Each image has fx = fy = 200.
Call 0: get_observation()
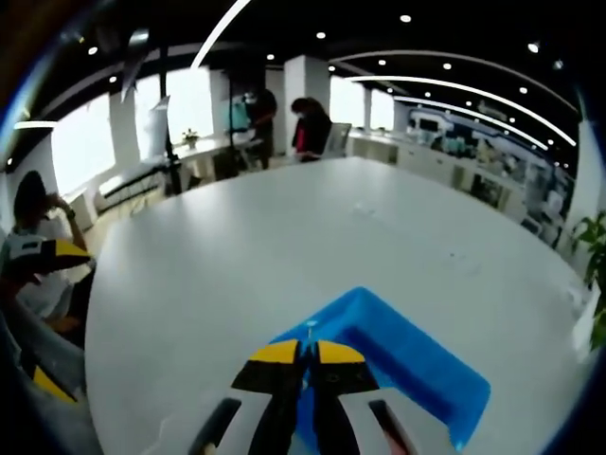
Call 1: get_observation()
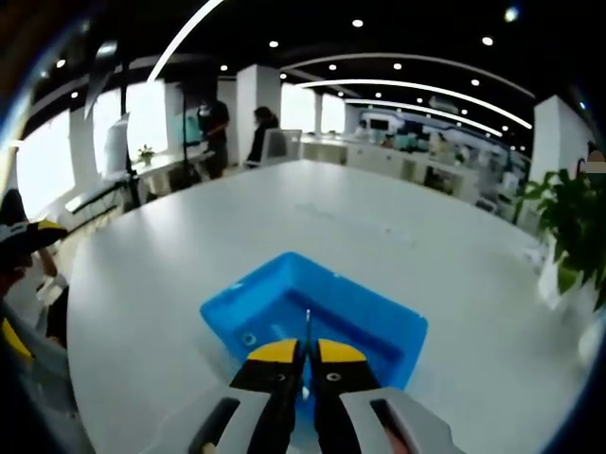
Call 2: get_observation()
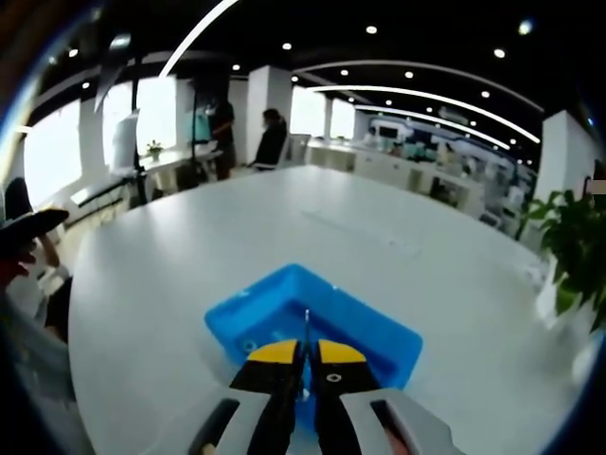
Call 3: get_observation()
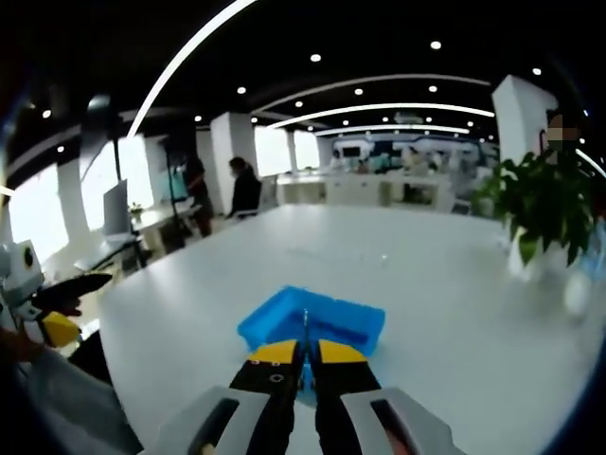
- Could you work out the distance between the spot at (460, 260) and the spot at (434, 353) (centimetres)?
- 32.9 centimeters
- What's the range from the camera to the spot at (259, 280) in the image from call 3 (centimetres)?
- 46.4 centimeters
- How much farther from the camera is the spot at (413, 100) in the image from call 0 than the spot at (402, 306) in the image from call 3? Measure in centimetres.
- 357.4 centimeters
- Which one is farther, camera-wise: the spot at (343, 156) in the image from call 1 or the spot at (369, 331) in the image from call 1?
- the spot at (343, 156) in the image from call 1
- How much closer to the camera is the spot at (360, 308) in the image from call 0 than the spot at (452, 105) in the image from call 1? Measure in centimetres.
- 273.4 centimeters
